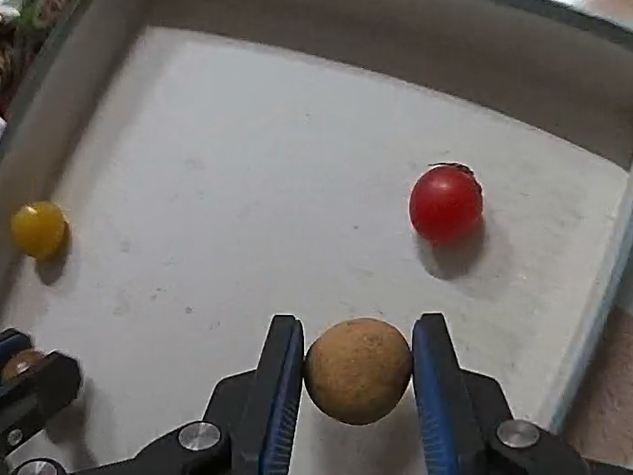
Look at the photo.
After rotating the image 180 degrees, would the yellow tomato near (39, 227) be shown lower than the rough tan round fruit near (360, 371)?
yes

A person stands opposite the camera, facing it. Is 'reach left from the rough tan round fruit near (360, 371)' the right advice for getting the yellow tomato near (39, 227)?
no

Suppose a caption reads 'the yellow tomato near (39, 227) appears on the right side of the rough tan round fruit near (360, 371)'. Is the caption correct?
no

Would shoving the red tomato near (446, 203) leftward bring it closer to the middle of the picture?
yes

